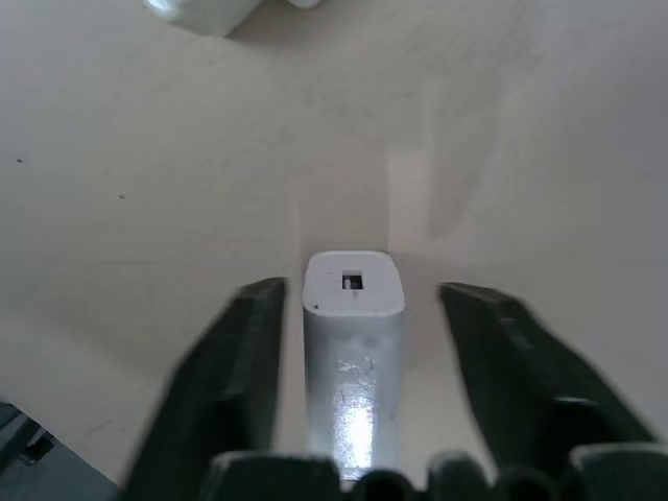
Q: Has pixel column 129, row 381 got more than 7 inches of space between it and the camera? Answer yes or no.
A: no
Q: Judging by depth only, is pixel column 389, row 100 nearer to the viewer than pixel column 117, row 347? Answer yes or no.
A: yes
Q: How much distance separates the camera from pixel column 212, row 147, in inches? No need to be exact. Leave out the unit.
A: 4
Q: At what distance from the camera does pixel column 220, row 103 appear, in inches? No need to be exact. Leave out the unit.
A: 4
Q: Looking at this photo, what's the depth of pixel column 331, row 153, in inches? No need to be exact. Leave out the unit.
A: 4
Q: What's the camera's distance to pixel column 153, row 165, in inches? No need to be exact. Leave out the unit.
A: 4
